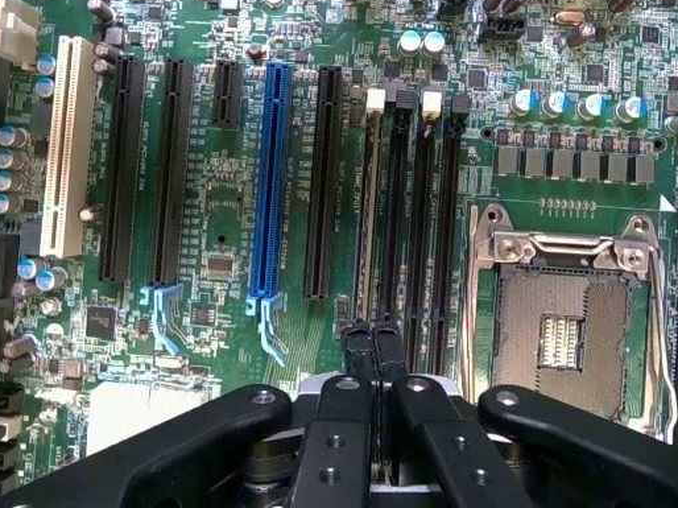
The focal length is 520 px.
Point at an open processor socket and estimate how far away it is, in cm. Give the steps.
Pixel: (562, 331)
Edges: (466, 314), (665, 327)
Size in the image = sqrt((665 - 466)^2 + (327 - 314)^2) = 199 px
Actual size: about 7.4 cm
Distance from the camera = focal length * actual size / size in the image = 520 * 7.4 / 199 = 19.3 cm
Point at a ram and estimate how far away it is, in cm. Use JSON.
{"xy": [371, 203], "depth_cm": 20.1}
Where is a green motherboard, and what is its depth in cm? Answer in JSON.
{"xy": [224, 178], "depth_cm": 20.9}
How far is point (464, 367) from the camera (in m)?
0.198
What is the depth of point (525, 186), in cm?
20.2
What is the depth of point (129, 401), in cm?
20.0
